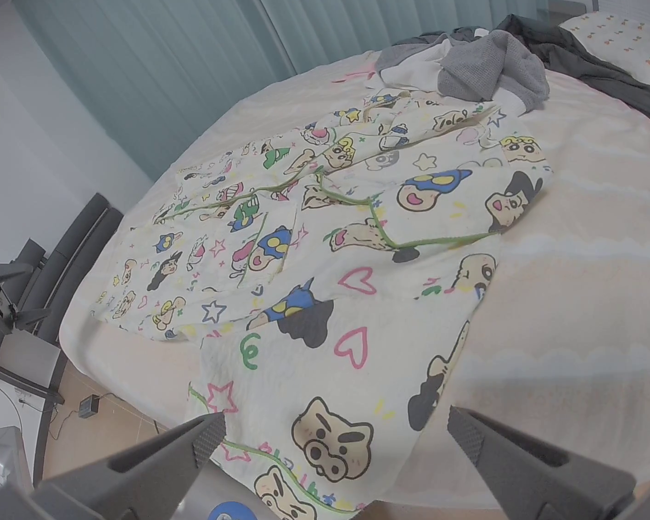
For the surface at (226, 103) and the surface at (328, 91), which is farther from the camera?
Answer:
The surface at (226, 103) is the more distant one.
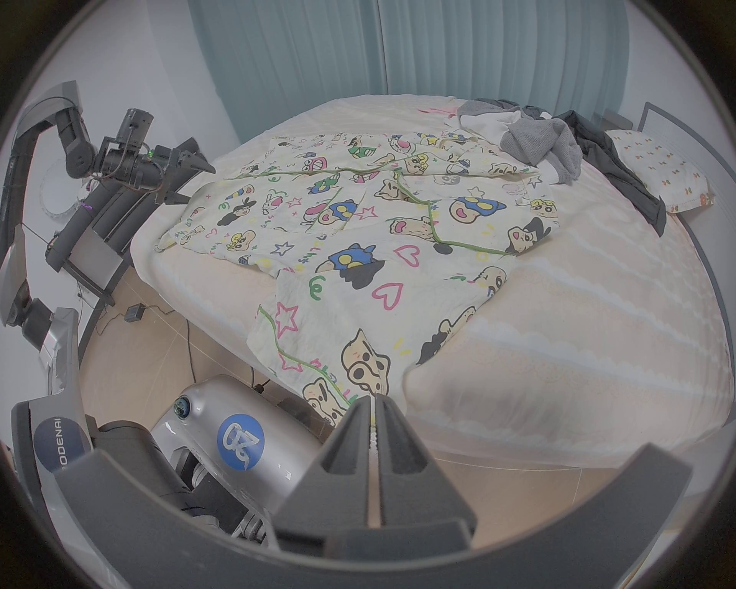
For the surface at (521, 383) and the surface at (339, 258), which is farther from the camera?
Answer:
The surface at (339, 258) is the more distant one.
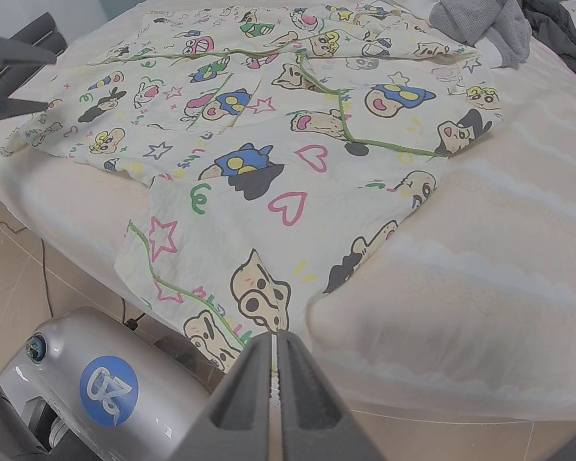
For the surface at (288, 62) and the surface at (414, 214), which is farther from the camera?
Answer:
The surface at (288, 62) is the more distant one.
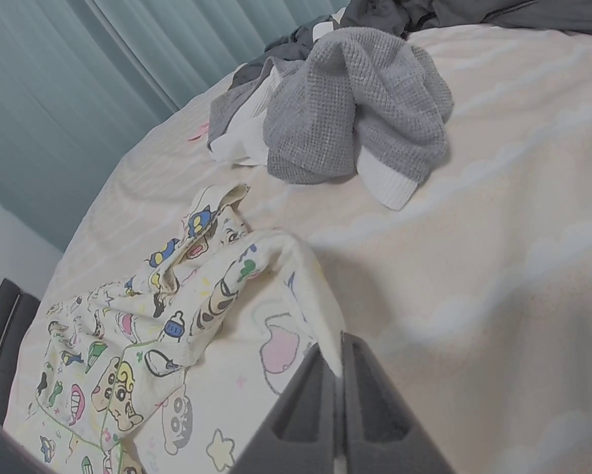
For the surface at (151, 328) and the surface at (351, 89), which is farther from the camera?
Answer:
The surface at (151, 328) is the more distant one.
